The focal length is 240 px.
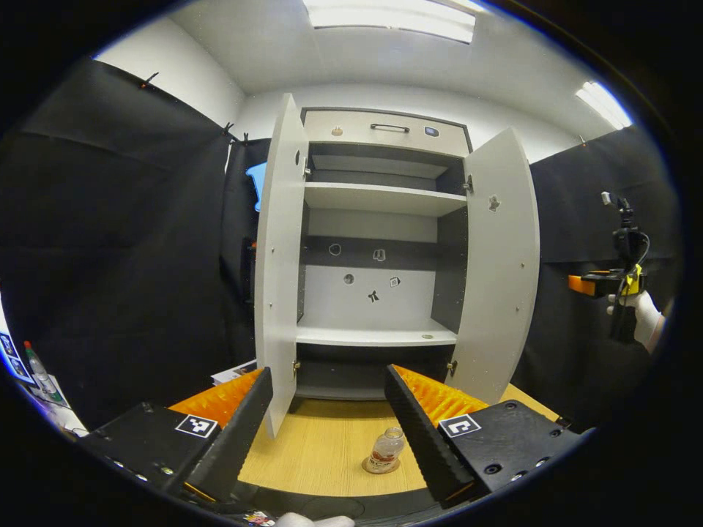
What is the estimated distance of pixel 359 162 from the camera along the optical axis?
27.64 inches

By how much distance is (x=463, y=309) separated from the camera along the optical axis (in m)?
0.599

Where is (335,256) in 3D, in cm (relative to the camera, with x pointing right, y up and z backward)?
(-5.7, 2.7, -81.4)

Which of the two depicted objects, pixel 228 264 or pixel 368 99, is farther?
pixel 368 99

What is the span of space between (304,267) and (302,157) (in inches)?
16.62

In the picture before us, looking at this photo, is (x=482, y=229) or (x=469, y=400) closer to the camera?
(x=469, y=400)

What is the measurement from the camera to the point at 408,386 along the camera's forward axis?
11.7cm

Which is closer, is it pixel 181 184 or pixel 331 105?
pixel 181 184

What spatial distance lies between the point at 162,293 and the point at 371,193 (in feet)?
2.909

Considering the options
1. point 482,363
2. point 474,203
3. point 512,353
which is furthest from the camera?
point 474,203

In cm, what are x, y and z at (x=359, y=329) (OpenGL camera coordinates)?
(2.7, -22.6, -68.9)

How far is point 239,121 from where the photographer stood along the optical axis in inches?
55.65

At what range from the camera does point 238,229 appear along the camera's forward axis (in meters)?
1.120

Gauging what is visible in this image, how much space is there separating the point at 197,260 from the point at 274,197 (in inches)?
33.41

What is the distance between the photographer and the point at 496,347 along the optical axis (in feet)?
1.367

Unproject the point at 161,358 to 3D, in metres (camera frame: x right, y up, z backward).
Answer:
(-0.784, -0.449, -0.667)

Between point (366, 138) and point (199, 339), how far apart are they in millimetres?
1181

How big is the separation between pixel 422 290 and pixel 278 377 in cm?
60.9

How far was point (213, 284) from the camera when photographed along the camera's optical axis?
1048 mm

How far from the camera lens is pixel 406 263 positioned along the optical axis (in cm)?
82.7

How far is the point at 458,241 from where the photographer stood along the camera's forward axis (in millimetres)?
661

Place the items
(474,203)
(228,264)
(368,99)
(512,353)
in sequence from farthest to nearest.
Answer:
(368,99)
(228,264)
(474,203)
(512,353)

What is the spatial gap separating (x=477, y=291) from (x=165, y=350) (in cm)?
115.9
